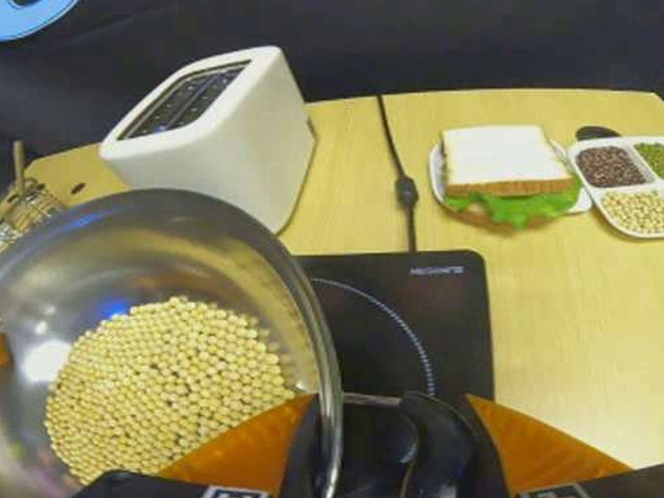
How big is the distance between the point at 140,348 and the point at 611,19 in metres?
0.752

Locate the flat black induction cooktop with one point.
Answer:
(406, 315)

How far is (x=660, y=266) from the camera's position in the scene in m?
0.231

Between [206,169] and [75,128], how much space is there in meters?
0.742

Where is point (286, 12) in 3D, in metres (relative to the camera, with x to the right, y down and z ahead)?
(-0.086, -0.413, 0.501)

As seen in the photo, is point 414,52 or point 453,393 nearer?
point 453,393

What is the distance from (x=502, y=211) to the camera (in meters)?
0.278

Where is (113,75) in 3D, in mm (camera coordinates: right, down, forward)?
(-452, -393, 616)

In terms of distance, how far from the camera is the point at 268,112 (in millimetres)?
300

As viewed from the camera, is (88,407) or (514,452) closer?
(514,452)

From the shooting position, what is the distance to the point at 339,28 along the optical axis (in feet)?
1.699

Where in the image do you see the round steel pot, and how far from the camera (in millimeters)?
(136, 355), 210 millimeters

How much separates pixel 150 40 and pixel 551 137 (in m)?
0.666

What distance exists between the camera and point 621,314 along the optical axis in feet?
0.719

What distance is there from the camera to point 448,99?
17.21 inches

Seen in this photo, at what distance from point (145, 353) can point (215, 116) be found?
0.575 feet

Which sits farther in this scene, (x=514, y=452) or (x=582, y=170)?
(x=582, y=170)

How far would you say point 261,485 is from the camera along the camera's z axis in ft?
0.257

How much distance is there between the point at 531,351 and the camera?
223 mm
